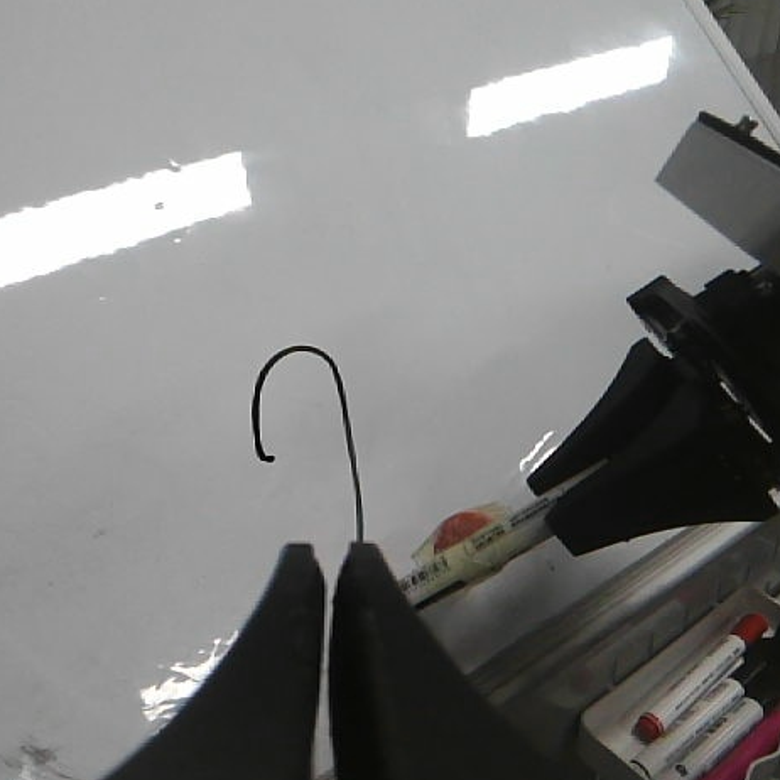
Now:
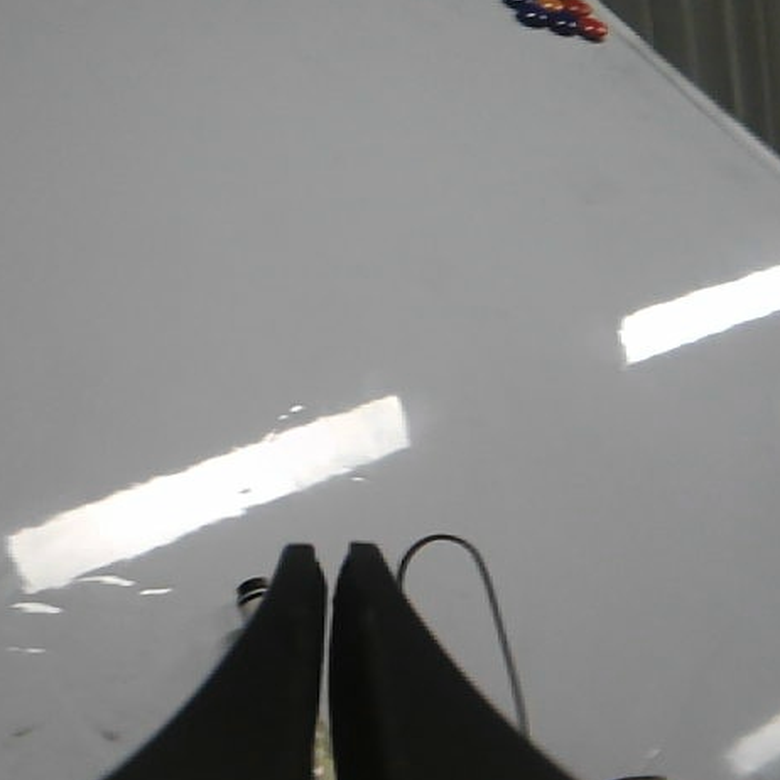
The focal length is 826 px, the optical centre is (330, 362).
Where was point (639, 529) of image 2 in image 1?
[487, 343]
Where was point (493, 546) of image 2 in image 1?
[352, 358]
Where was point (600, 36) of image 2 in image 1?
out of view
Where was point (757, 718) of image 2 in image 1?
hidden
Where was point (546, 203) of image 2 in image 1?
out of view
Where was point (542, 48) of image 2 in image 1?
out of view
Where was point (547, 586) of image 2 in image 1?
[399, 398]
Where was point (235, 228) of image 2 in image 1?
out of view
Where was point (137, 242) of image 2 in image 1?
out of view
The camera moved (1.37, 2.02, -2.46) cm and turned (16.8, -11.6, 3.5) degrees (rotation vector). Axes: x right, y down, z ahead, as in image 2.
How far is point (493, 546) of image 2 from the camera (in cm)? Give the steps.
Match in image 1: (352, 358)
Lens distortion: small
Corrected for the turn = (352, 358) rotated by (-16.8, 11.6, -3.5) degrees = (536, 604)
Shift in y = 604 - 546 = 58 px
Pixels from centre = 604 - 362 = 242 px
Depth = (focal length * move down - pixels from centre * move ahead) / shift = (826 * 2.02 - 242 * (-2.46)) / 58 = (1668.52 - (-595.32)) / 58 = 2263.84 / 58 = 39.0 cm
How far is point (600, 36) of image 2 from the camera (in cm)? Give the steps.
Match in image 1: out of view, so can't triangulate
Depth by eye ~ 70.7 cm
